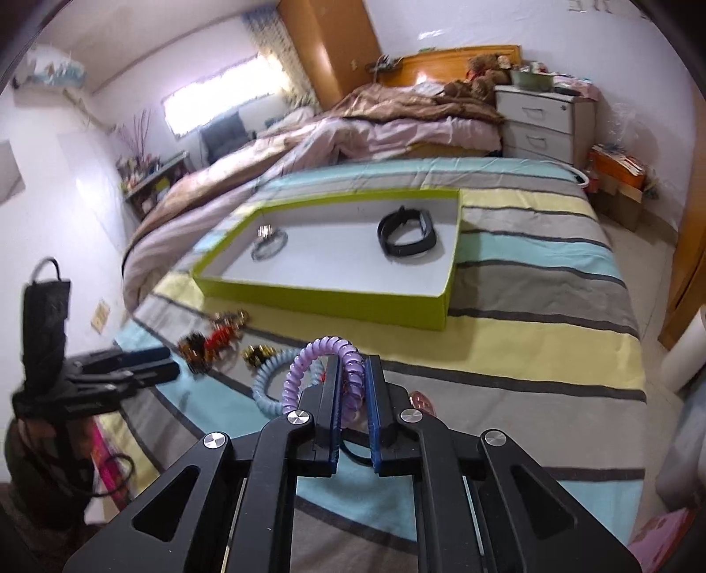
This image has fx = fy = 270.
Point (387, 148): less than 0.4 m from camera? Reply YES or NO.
NO

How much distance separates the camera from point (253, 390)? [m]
about 0.178 m

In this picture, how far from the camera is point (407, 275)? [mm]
about 223 mm

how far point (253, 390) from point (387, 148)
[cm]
about 97.0 cm

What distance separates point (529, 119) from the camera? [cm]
about 79.4 cm

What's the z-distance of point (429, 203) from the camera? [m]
about 0.264 m

